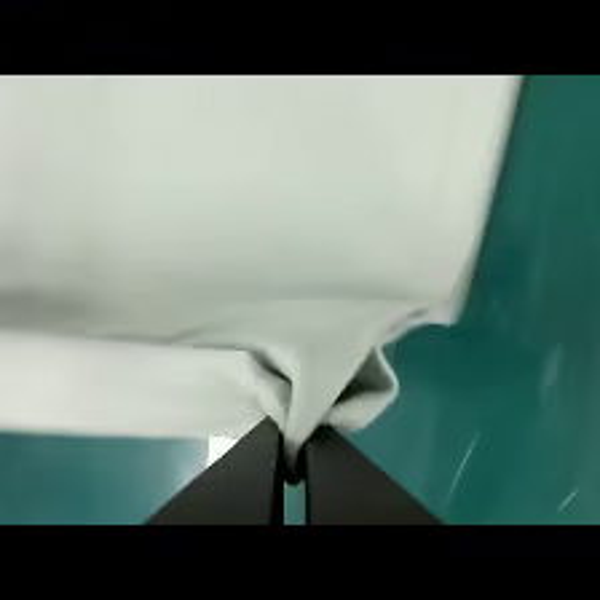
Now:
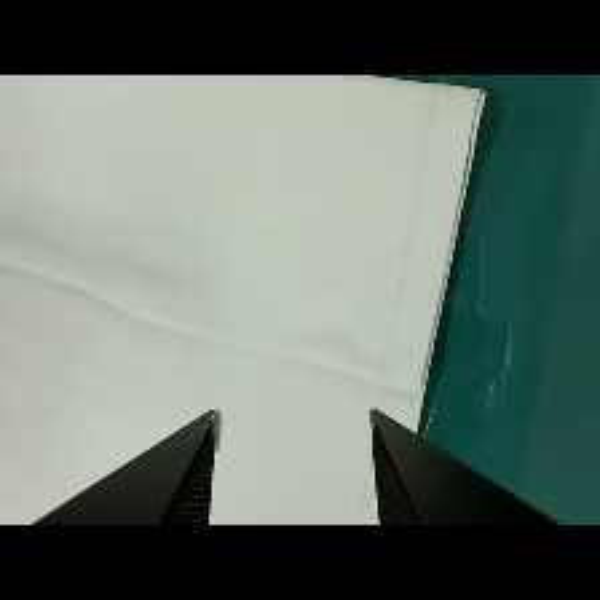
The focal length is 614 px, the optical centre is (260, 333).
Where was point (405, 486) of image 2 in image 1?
on the gripper
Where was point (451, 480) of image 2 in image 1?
on the gripper
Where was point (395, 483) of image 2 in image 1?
on the gripper
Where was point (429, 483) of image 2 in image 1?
on the gripper
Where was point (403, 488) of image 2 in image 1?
on the gripper
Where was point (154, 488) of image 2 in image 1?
on the gripper
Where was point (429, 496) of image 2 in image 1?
on the gripper
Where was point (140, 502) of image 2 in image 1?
on the gripper
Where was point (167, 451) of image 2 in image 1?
on the gripper
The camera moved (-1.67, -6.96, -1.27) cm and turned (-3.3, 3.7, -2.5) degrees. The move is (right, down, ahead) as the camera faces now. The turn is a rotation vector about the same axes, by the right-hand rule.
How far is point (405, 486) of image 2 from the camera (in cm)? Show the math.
Same point in image 1: it moves with the camera, so can't triangulate
Estimated depth ≈ 12.8 cm
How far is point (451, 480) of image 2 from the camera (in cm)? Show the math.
Same point in image 1: it moves with the camera, so can't triangulate
Estimated depth ≈ 11.9 cm
